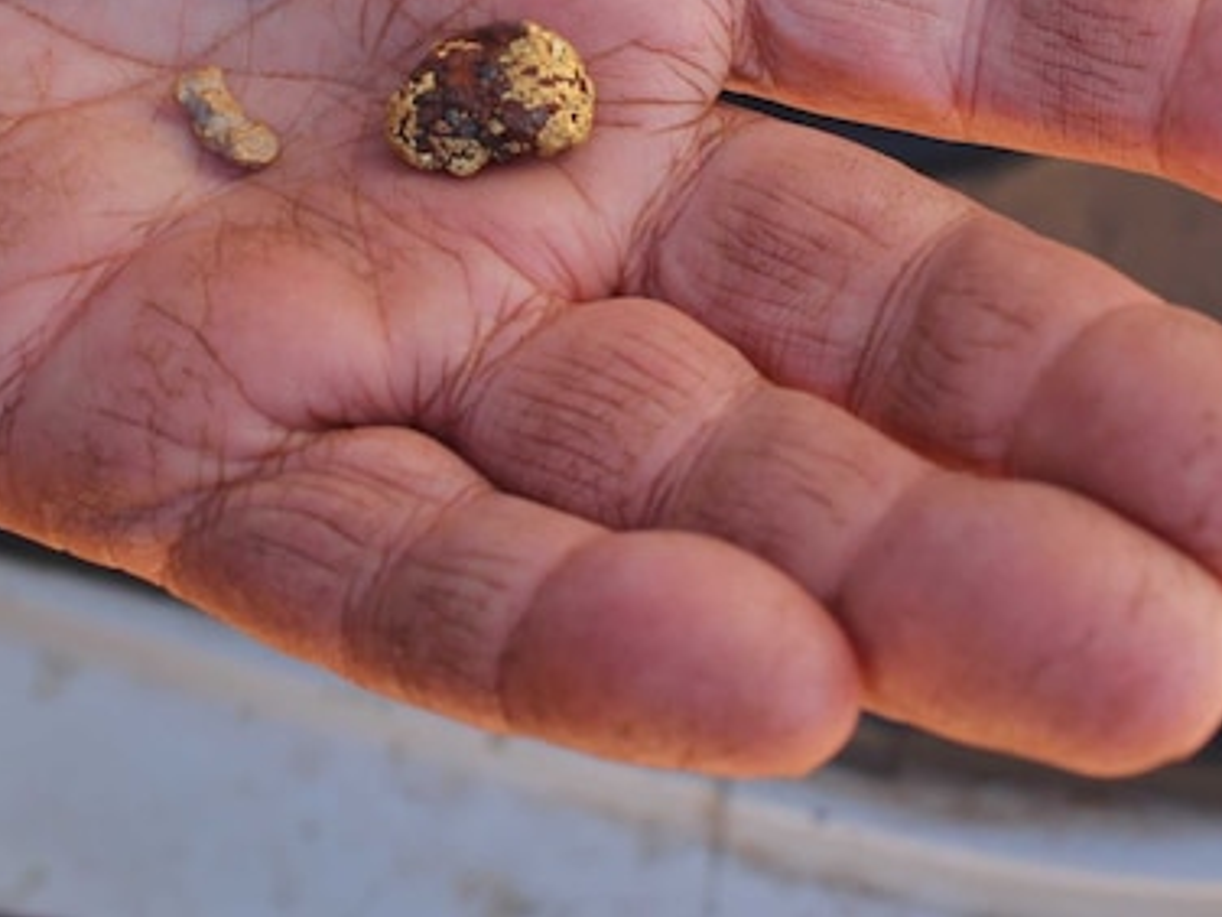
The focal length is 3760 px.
### Quick question, how long is the gold nugget at pixel (492, 99), in mm? No need to be exact.
Approx. 21 millimeters.

### i need the depth for the gold nugget at pixel (492, 99)
(Unit: mm) No need to be exact.
Approx. 369 millimeters.

